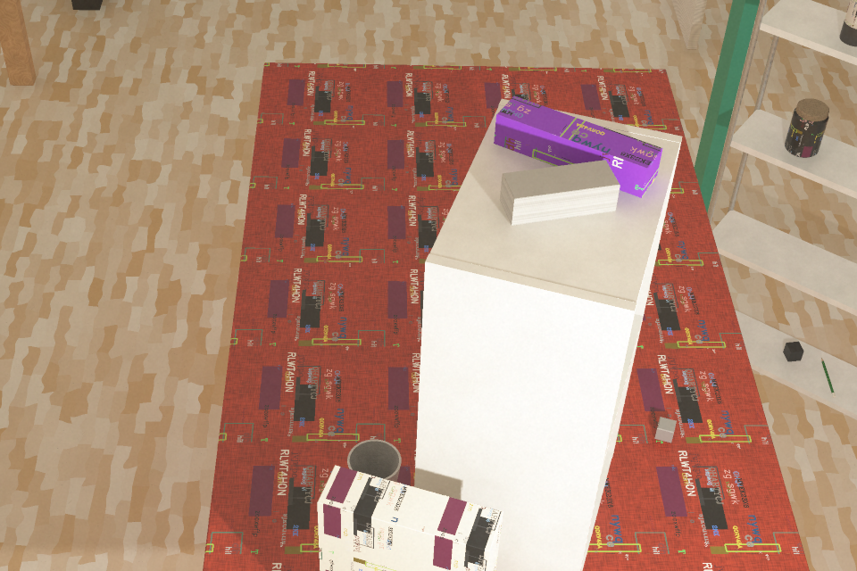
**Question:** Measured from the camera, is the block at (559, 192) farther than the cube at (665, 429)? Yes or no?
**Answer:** No

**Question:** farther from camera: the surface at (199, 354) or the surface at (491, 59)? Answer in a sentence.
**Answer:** For the surface at (199, 354) versus the surface at (491, 59), the deeper object is the surface at (491, 59).

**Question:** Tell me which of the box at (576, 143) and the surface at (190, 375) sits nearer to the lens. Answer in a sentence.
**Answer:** Of the box at (576, 143) and the surface at (190, 375), the camera is closer to the box at (576, 143).

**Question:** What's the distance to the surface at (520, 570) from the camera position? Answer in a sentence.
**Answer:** Measured from the camera, the surface at (520, 570) is 1.56 m away.

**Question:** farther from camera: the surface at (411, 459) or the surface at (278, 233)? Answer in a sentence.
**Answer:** When the surface at (411, 459) and the surface at (278, 233) are compared by camera distance, the farther is the surface at (278, 233).

